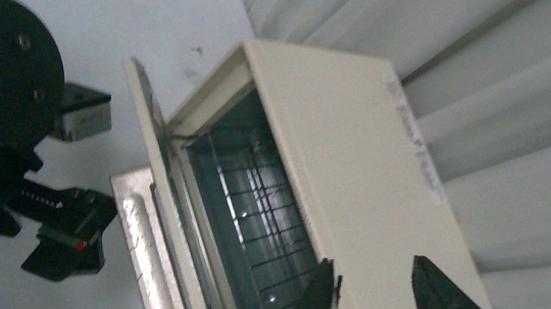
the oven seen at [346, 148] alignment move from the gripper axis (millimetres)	right by 9, down by 82
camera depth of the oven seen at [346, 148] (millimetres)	341
